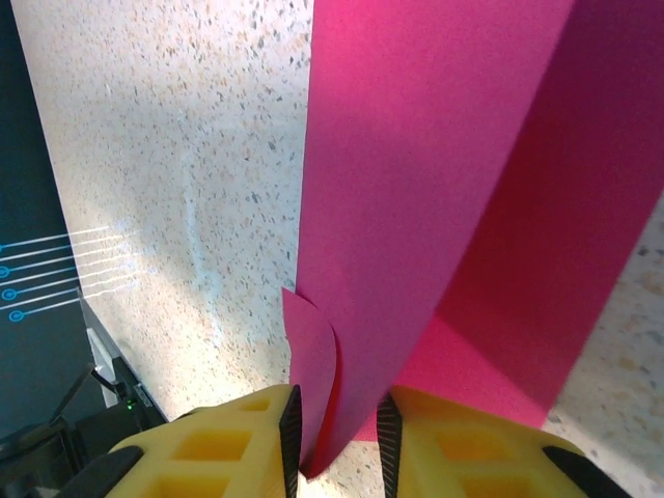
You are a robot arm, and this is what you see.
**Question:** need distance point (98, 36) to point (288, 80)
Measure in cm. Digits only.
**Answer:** 21.9

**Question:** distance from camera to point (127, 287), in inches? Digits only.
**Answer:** 15.3

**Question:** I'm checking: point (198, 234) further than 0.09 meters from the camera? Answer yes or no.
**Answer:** yes

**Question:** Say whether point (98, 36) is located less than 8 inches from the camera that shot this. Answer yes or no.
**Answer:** no

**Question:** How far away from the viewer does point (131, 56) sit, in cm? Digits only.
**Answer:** 23.6

